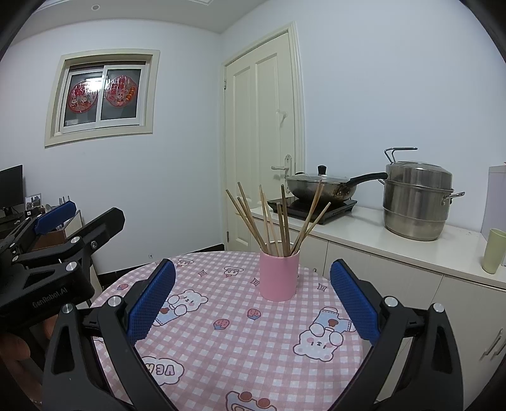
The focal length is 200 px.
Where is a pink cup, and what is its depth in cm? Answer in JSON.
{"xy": [278, 271], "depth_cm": 33.7}
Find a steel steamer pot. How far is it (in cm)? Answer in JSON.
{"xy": [419, 194], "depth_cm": 41.2}
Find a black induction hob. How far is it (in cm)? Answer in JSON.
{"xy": [297, 209], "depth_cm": 68.2}
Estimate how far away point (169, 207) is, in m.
1.582
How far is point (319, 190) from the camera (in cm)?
33.9
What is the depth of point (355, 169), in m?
0.859
